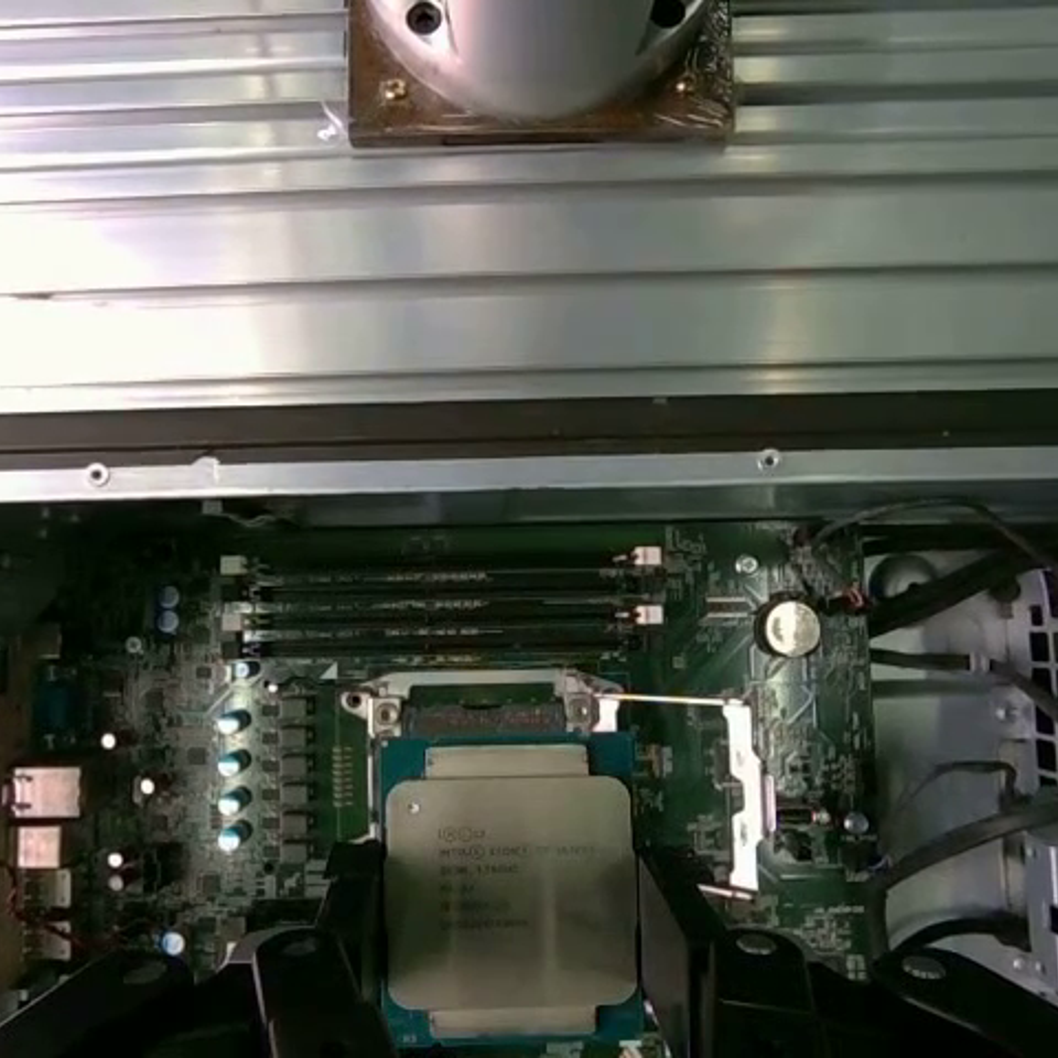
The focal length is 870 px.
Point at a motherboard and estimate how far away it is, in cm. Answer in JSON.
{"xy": [245, 673], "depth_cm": 31.7}
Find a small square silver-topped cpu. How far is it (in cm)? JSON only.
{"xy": [510, 871], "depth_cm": 14.5}
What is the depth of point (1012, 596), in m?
0.332
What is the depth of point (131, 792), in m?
0.320
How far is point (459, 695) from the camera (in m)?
0.320
